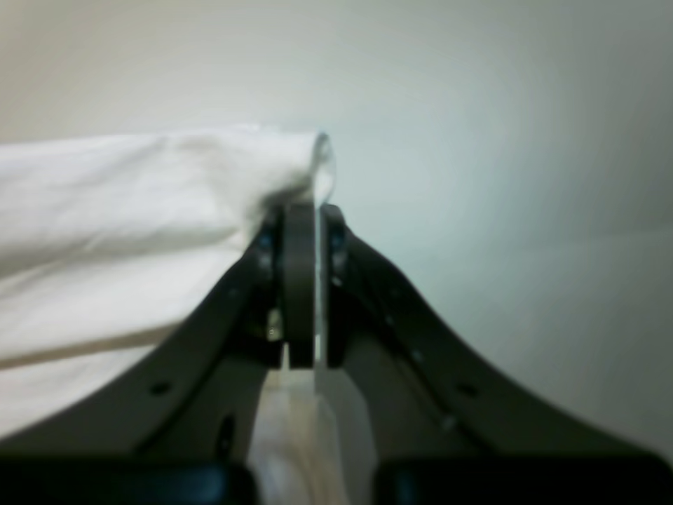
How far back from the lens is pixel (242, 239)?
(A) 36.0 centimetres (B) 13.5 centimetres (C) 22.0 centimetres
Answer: (B) 13.5 centimetres
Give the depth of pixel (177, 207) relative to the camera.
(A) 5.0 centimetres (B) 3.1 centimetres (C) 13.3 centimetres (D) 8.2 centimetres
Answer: (C) 13.3 centimetres
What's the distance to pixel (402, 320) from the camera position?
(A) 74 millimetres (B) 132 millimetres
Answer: (A) 74 millimetres
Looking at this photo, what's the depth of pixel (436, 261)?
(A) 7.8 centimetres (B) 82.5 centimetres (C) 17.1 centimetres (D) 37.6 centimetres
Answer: (C) 17.1 centimetres
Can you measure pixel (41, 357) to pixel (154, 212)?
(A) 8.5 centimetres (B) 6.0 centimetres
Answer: (B) 6.0 centimetres
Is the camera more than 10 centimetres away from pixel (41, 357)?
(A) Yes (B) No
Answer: (A) Yes
